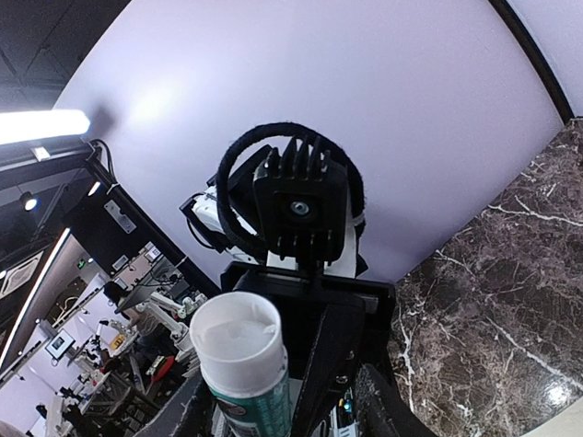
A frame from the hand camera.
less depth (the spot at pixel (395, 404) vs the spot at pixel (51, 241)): spot at pixel (395, 404)
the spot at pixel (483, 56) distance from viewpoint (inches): 22.6
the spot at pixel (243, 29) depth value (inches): 23.2
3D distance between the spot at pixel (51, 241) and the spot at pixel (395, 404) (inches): 221.8
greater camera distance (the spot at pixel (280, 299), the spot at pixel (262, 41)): spot at pixel (262, 41)
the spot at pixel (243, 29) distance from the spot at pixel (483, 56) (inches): 21.7
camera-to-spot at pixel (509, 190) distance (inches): 23.4
